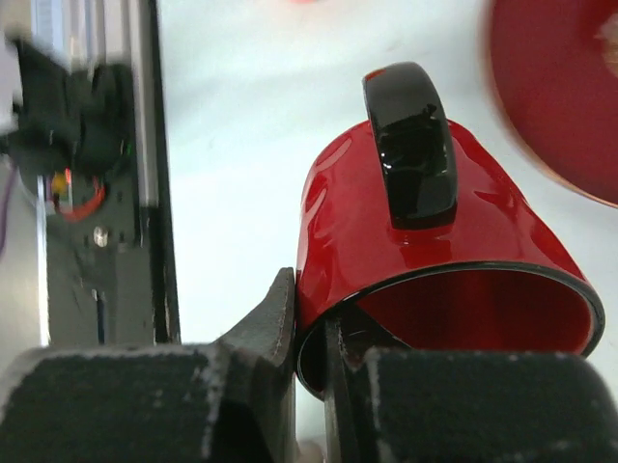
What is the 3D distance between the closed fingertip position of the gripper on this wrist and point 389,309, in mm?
37

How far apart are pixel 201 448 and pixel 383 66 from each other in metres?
0.389

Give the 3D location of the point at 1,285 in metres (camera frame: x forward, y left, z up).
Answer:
(0.403, 0.336, -0.056)

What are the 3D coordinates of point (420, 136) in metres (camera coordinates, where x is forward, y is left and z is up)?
(0.084, -0.024, 0.022)

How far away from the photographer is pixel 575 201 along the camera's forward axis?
33.2cm

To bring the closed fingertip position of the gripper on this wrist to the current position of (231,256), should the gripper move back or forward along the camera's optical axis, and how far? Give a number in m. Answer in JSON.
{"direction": "forward", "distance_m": 0.223}

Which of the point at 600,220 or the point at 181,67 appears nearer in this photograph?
the point at 600,220

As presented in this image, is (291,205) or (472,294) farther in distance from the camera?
(291,205)

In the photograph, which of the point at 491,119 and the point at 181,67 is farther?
the point at 181,67

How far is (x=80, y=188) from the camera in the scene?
1.267ft

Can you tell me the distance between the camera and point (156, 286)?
37.9cm

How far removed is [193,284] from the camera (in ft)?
1.233

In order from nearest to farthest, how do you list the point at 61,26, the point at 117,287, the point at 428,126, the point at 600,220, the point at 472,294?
1. the point at 428,126
2. the point at 472,294
3. the point at 600,220
4. the point at 117,287
5. the point at 61,26

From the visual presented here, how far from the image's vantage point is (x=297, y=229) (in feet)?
1.198

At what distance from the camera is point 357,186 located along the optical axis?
0.119m

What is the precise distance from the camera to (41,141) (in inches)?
11.14

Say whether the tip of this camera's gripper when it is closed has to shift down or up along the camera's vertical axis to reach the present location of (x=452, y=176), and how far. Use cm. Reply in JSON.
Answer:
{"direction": "up", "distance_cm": 3.0}

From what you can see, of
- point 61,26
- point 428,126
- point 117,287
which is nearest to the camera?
point 428,126

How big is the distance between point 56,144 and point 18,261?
7.28 inches

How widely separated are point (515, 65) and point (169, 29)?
349mm

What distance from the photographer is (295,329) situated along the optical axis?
87mm

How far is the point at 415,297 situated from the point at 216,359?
0.456 feet

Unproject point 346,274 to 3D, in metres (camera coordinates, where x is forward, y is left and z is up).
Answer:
(0.101, -0.009, -0.011)

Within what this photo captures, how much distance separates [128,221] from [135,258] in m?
0.038

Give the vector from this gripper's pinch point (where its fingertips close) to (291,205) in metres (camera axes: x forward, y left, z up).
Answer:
(0.218, 0.020, 0.044)

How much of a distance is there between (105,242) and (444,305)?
0.347 meters

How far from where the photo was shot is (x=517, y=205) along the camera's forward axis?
4.26 inches
